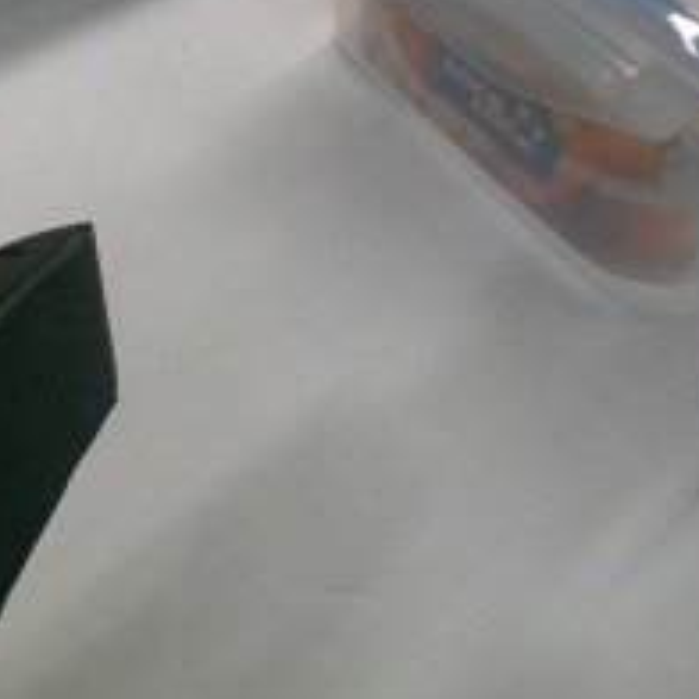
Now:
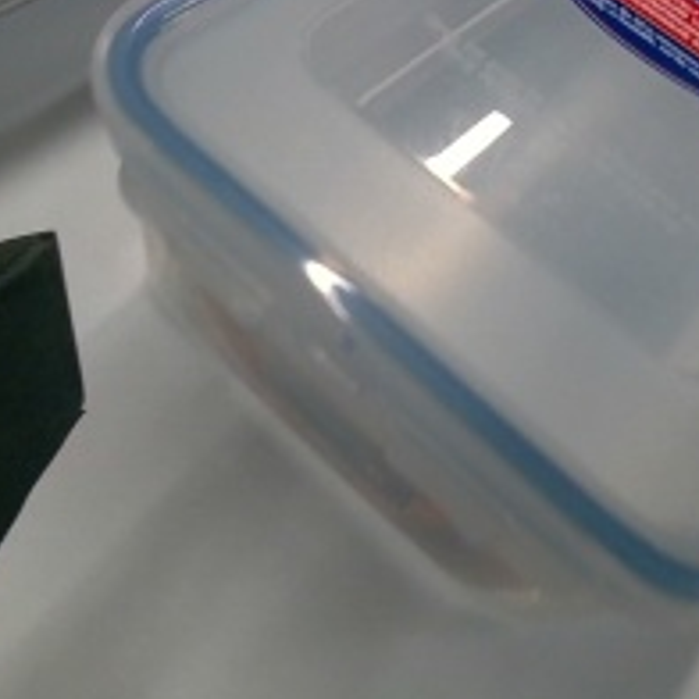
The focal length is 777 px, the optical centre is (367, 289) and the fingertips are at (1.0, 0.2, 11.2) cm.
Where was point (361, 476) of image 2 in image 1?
[514, 161]
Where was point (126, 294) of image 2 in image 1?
[310, 52]
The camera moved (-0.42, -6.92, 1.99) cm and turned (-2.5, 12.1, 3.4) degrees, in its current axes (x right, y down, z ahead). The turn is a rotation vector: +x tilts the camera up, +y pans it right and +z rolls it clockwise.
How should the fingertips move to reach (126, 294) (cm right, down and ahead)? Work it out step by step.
Same point in image 1: (310, 52)
Lens distortion: small
Corrected for the turn = (310, 52) rotated by (2.5, -12.1, -3.4) degrees = (122, 13)
Shift in y = 13 - 294 = -281 px
Pixels from centre = 13 - 289 = -276 px
Depth = (focal length × move down - pixels from centre × move ahead) / shift = (777 × (-6.92) - (-276) × 1.99) / (-281) = (-5376.84 - (-549.24)) / (-281) = -4827.6 / (-281) = 17.2 cm
Right of the camera = (x - centre x) × depth / focal length = (126 - 367) × 17.2 / 777 = -5.3 cm
Down from the camera = (y - centre y) × depth / focal length = (294 - 289) × 17.2 / 777 = 0.1 cm
From the fingertips = (right, down, depth) - fingertips = (-5.3, 0.1, 17.2) - (1.0, 0.2, 11.2) = (-6.3, -0.1, 6.0) cm
Is that point where the fingertips would close? no
